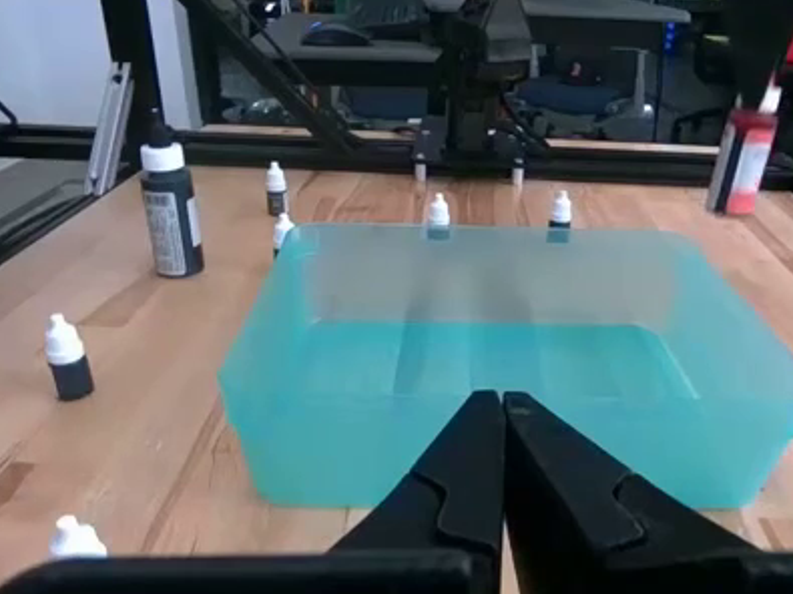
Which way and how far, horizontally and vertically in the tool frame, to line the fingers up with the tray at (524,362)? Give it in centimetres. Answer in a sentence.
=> Go 4.0 cm to the right and 11.9 cm down.
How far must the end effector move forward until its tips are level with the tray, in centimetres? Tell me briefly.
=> 27.0 cm forward.
